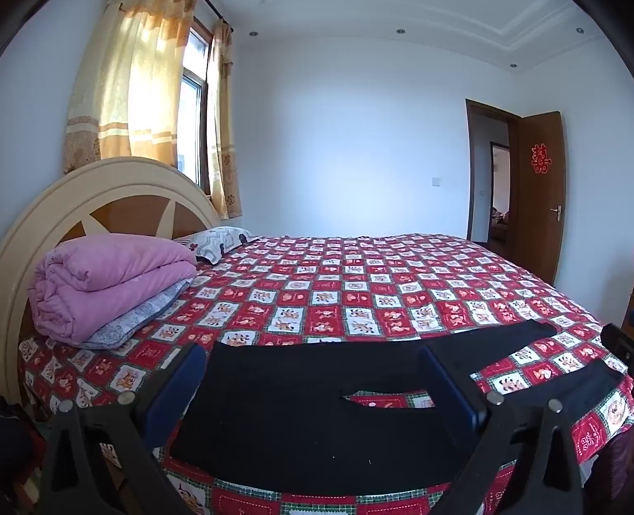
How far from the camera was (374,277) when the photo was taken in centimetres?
91.1

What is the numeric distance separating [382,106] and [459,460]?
2661mm

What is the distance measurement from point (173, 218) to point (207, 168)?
28.45 inches

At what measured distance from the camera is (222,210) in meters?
1.777

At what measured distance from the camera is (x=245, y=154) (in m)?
2.312

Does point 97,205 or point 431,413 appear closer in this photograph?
point 431,413

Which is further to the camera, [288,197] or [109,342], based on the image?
[288,197]

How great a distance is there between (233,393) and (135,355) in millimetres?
280

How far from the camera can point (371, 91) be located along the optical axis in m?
2.096

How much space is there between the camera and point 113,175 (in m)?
0.739

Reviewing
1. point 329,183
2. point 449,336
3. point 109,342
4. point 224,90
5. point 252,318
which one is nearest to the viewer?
point 109,342

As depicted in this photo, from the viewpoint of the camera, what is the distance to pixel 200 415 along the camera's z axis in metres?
0.295

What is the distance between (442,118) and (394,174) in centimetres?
87.0

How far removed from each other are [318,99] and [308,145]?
50.4cm

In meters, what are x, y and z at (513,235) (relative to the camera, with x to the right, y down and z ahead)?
(2.446, -0.312, 2.439)

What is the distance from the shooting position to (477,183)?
356.1 cm

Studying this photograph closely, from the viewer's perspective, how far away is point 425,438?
261mm

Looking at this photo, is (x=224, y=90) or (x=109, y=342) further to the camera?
(x=224, y=90)

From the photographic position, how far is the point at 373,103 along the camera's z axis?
6.998 ft

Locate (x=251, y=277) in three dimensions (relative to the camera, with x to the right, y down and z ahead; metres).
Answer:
(-0.238, 0.071, 0.896)

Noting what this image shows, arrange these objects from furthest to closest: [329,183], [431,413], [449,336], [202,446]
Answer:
1. [329,183]
2. [449,336]
3. [431,413]
4. [202,446]

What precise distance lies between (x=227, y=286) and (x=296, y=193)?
5.811 ft

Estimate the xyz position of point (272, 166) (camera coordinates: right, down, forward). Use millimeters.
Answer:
(-433, -896, 2345)
